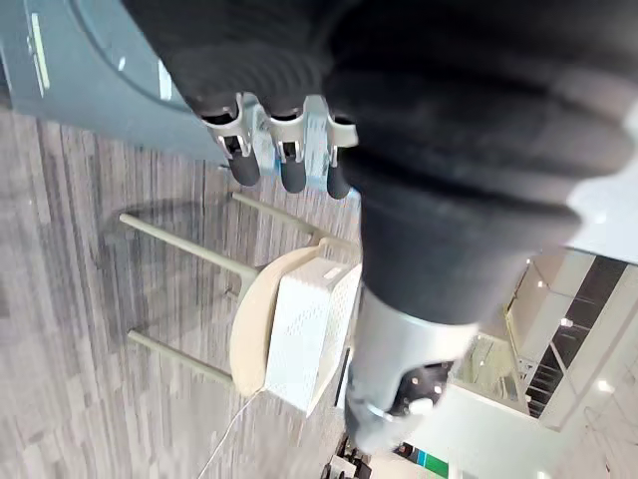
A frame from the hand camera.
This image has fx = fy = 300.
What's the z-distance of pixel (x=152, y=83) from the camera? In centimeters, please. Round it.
Close to 33 cm.

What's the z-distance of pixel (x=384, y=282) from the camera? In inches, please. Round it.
3 in.

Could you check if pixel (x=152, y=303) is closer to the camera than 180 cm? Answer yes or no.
yes

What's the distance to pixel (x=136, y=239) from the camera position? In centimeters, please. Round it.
Maybe 76 cm.

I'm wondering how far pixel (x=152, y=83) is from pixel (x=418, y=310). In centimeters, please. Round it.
Best guess: 38 cm.

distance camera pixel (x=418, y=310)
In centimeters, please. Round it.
Pixel (x=418, y=310) sits about 8 cm away.

